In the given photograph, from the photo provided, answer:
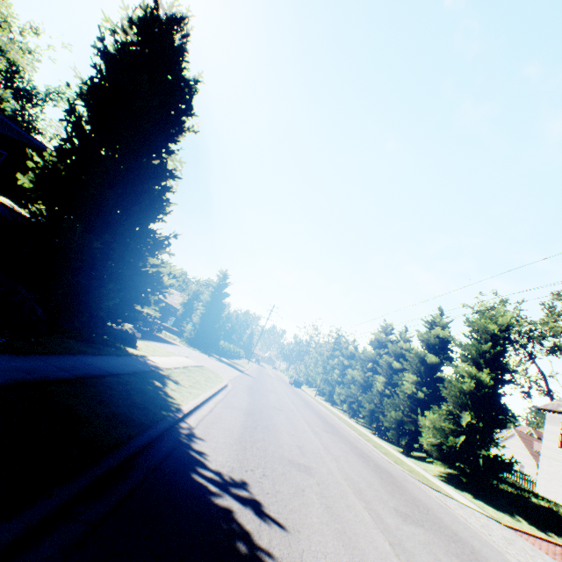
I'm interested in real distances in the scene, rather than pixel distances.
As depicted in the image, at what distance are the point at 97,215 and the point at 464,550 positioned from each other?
14.0 meters

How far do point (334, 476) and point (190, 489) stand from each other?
4873mm

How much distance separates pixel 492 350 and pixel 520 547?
33.9ft

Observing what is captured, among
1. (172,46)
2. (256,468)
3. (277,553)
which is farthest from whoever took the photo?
(172,46)

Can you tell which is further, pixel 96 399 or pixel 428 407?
pixel 428 407

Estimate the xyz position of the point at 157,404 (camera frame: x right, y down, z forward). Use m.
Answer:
(-2.73, 2.73, 6.22)

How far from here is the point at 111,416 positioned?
4582mm

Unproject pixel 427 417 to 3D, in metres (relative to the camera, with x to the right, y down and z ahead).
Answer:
(8.76, 8.18, 16.83)

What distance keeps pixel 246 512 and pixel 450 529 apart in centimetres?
680

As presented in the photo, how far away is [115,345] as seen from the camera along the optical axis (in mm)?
11195

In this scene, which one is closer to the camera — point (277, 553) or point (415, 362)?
point (277, 553)

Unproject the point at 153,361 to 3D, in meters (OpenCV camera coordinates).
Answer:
(-5.09, 3.20, 11.19)

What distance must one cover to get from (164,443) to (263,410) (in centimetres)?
797

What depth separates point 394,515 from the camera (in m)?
6.35

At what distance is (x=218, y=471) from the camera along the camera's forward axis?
15.2 feet

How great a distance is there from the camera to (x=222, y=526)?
331 cm

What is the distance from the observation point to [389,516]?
20.1 feet

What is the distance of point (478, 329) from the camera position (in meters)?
17.8

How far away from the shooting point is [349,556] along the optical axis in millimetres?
3887

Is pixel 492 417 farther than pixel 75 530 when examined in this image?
Yes

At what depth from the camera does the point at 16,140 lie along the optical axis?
15180mm

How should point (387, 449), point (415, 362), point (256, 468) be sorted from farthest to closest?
point (415, 362) → point (387, 449) → point (256, 468)

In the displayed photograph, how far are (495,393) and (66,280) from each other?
2135cm
